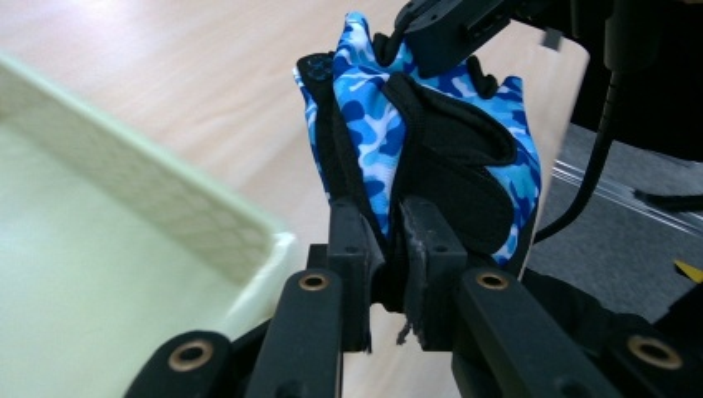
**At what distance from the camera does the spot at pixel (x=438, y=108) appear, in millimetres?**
about 108 millimetres

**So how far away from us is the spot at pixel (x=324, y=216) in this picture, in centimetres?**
about 24.3 centimetres

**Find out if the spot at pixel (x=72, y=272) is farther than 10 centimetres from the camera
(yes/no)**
yes

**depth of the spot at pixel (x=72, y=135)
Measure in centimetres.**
about 20.8 centimetres

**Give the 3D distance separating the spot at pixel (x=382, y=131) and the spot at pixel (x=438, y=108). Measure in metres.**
about 0.022 metres

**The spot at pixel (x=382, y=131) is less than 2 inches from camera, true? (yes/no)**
no

